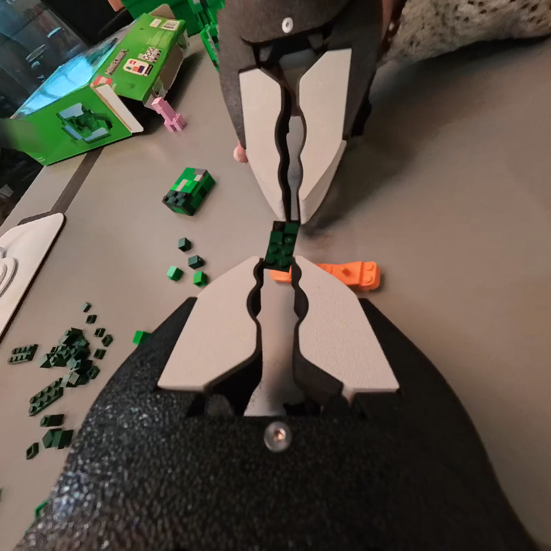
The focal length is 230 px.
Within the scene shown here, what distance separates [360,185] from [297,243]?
0.222 feet

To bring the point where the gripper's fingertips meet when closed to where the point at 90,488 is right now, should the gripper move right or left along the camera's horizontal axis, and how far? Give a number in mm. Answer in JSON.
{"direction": "left", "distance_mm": 36}

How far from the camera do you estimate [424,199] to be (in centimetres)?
15.8

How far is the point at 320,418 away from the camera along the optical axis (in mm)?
53

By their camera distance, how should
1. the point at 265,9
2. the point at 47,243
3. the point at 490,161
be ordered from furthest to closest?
1. the point at 47,243
2. the point at 490,161
3. the point at 265,9

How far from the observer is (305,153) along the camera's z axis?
0.142 m

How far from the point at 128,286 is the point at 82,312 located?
5.7 cm

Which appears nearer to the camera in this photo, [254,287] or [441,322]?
[254,287]

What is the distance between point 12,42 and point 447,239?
4.252 metres

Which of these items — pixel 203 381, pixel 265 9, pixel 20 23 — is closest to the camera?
pixel 203 381

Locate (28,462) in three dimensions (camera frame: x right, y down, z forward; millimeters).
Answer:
(-189, 144, 177)

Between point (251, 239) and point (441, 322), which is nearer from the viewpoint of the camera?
point (441, 322)

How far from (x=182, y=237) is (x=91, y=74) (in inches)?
12.80

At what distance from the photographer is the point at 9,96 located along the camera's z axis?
233.5cm

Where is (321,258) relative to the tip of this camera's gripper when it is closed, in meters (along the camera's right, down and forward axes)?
(0.033, -0.003, 0.022)

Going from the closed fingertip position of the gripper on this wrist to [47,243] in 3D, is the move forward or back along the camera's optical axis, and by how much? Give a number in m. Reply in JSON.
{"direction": "forward", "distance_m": 0.174}

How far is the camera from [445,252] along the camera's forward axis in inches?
5.47

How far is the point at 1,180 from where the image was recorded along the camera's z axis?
83.34 inches

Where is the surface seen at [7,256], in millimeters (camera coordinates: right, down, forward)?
(-397, -29, 343)

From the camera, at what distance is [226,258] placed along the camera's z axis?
198mm

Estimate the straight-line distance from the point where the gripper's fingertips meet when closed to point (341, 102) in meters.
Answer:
0.095

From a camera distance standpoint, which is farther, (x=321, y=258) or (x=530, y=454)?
(x=321, y=258)

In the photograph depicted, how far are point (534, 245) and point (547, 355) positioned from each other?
5.9cm

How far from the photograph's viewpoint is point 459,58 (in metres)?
0.203

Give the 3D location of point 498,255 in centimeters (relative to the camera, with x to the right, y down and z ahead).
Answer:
(12.4, -1.1, 12.8)

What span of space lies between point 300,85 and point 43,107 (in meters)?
0.464

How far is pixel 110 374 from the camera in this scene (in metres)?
0.188
